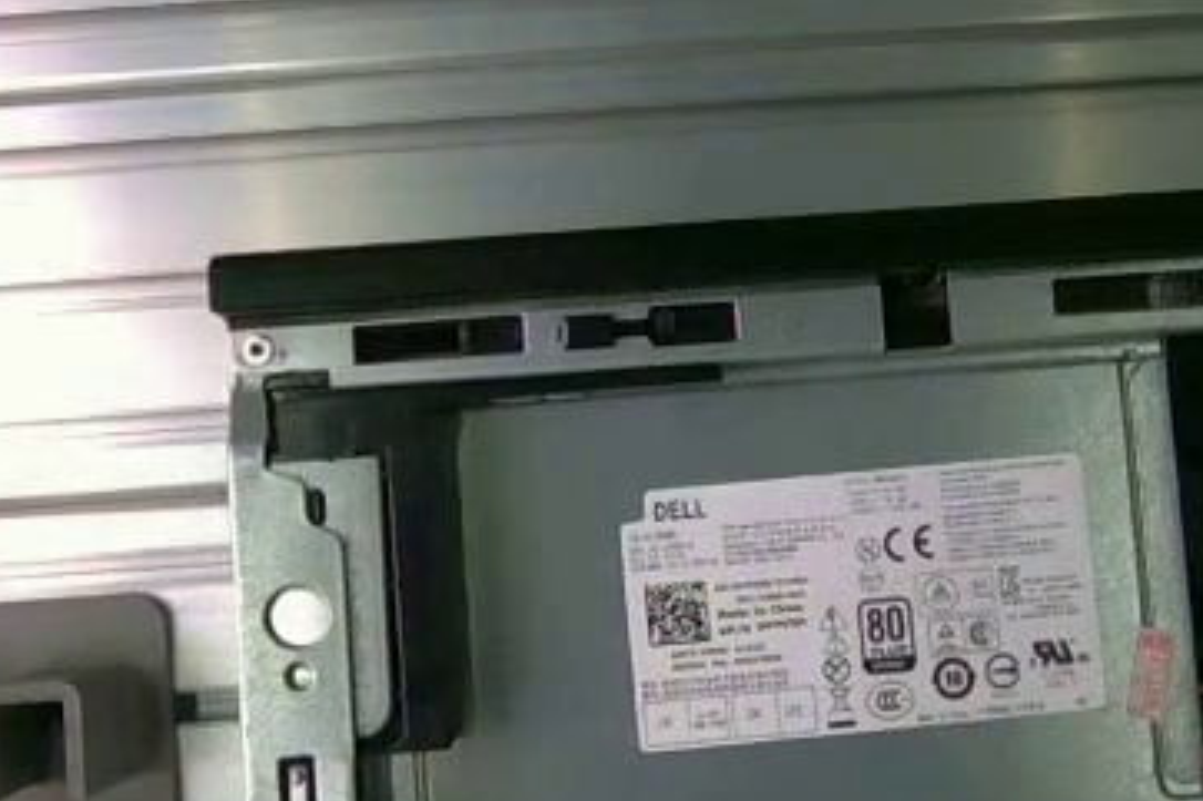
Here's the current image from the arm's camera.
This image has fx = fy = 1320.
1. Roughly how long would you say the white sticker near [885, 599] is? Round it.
3 inches
